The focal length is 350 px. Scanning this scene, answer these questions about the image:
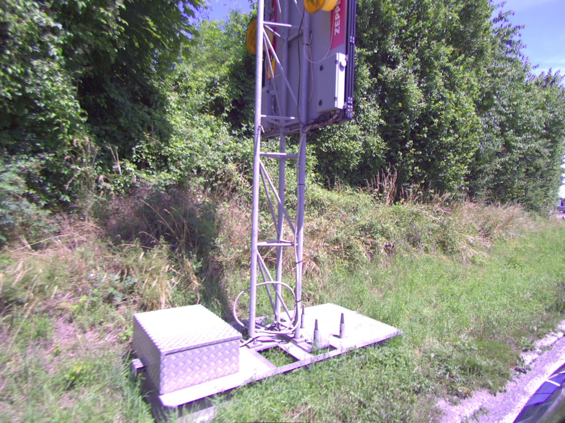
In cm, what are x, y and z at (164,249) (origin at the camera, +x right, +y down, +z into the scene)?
(-144, 44, 424)

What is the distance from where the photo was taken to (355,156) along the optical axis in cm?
885

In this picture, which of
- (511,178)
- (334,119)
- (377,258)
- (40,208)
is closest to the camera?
(334,119)

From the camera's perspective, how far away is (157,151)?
583 centimetres

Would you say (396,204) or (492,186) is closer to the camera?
(396,204)

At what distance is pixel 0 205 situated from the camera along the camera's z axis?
368cm

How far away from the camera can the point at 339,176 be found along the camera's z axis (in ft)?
28.7

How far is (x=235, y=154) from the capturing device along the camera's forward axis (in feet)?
21.5

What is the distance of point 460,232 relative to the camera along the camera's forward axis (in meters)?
9.09

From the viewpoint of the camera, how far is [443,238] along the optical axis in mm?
9009

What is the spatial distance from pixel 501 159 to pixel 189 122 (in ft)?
47.4

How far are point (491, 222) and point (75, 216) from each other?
12263mm

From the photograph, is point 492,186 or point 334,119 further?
point 492,186

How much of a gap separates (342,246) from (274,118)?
10.9 ft

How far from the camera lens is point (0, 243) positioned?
378 cm

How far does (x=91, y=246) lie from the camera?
4360 millimetres

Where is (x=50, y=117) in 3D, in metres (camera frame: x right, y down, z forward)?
(-2.97, -1.16, 4.41)

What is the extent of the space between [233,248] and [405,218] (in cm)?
463

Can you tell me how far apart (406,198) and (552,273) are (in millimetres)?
3629

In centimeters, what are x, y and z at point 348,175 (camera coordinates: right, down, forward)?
(172, -92, 925)

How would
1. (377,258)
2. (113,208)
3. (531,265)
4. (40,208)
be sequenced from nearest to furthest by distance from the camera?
(40,208) → (113,208) → (377,258) → (531,265)

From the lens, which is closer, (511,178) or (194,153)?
(194,153)

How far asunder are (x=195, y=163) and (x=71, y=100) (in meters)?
2.35
